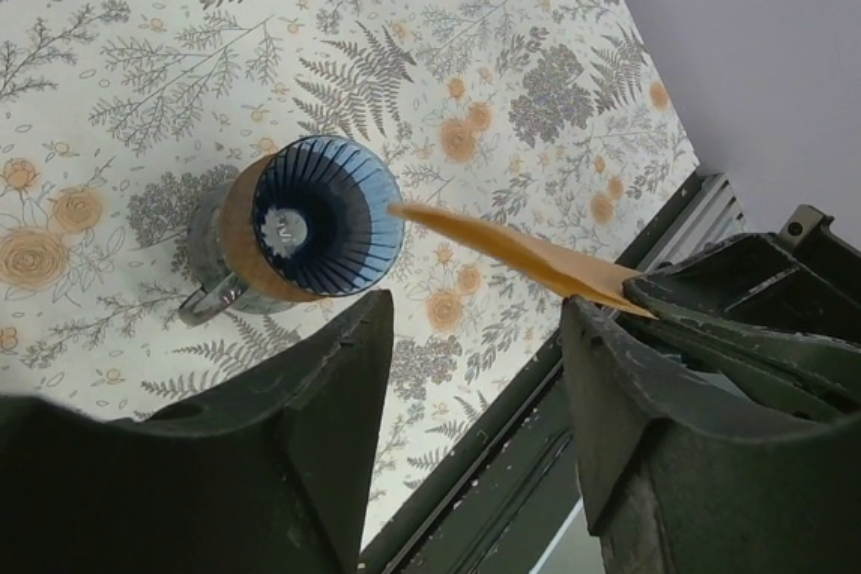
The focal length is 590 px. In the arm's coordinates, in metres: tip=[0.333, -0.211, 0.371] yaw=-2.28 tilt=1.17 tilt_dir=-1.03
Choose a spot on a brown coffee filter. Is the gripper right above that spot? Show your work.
Brown coffee filter: at (247, 262)
Going straight down, the gripper lands at: (206, 323)
Gap right in the image ≈ 0.008 m
Gap up in the image ≈ 0.036 m
Image right, in the arm's axes = (cos(yaw), sin(yaw)) = (cos(-2.28), sin(-2.28)) = (-0.651, -0.759)
Image up, in the arm's axes = (-sin(yaw), cos(yaw)) = (0.759, -0.651)
Move = gap right · image right + gap up · image up = 0.008 · (-0.651, -0.759) + 0.036 · (0.759, -0.651) = (0.022, -0.030) m
New position = tip + move = (0.333, -0.211) + (0.022, -0.030) = (0.355, -0.241) m
Length of the move = √(0.022² + (-0.030)²) = 0.037 m
Lined up (within 0.02 m)? 0.037 ≥ 0.02, so no
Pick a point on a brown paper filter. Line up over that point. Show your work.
Brown paper filter: at (580, 281)
Going straight down, the gripper lands at: (206, 323)
Gap right in the image ≈ 0.053 m
Gap up in the image ≈ 0.011 m
Image right, in the arm's axes = (cos(yaw), sin(yaw)) = (cos(-2.28), sin(-2.28)) = (-0.651, -0.759)
Image up, in the arm's axes = (-sin(yaw), cos(yaw)) = (0.759, -0.651)
Move = gap right · image right + gap up · image up = 0.053 · (-0.651, -0.759) + 0.011 · (0.759, -0.651) = (-0.026, -0.047) m
New position = tip + move = (0.333, -0.211) + (-0.026, -0.047) = (0.307, -0.258) m
Length of the move = √((-0.026)² + (-0.047)²) = 0.054 m
Lined up before the move (within 0.02 m)? 0.054 ≥ 0.02, so no
